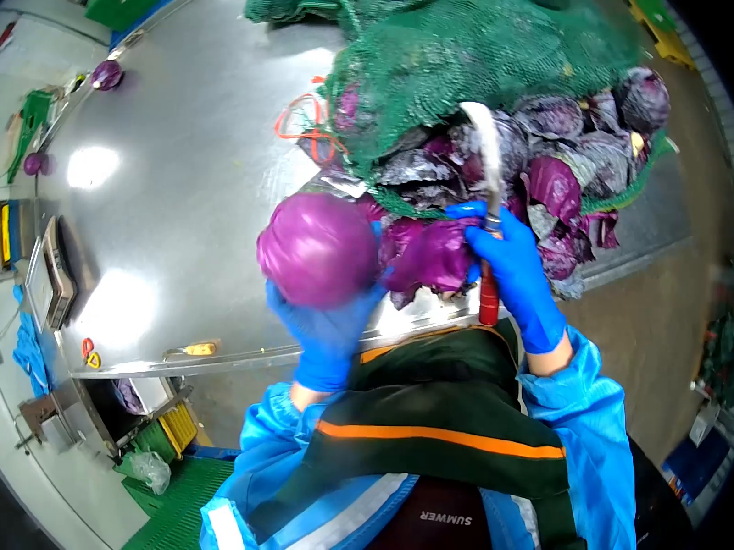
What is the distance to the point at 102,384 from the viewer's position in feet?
3.429

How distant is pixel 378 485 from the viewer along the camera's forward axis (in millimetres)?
159

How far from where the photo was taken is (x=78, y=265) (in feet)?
2.119

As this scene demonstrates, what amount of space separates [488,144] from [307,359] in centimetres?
28.9

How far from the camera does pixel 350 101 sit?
336 mm

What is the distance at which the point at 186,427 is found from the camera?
64.09 inches

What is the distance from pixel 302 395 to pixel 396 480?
172 mm

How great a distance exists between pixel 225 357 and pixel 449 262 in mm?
513

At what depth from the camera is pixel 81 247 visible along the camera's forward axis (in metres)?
0.621

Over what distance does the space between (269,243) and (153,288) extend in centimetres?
60.3

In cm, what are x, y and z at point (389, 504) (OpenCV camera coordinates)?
(2.0, 15.2, 14.2)

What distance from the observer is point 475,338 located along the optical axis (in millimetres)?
408

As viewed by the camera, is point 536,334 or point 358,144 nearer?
point 536,334

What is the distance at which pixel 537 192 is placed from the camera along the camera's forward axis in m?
0.337

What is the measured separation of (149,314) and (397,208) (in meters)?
0.701

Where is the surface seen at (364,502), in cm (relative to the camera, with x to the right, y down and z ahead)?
(0.3, 14.8, 14.0)

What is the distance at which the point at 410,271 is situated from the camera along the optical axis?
0.256 metres

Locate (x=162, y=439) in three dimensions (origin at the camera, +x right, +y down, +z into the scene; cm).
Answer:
(-143.5, 119.4, 136.5)

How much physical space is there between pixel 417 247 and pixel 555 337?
6.53 inches
